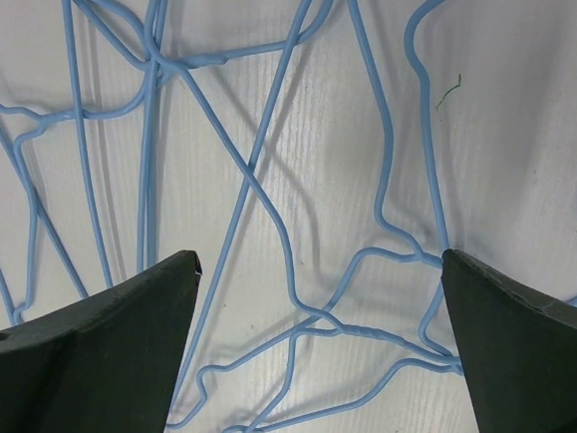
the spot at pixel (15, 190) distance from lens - 0.280 metres
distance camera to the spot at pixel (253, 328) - 0.261 metres
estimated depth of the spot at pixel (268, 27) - 0.190 metres
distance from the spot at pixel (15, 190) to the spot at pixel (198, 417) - 0.193 metres
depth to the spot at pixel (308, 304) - 0.242 metres
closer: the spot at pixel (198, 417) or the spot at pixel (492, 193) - the spot at pixel (492, 193)
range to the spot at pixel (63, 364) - 0.076 metres
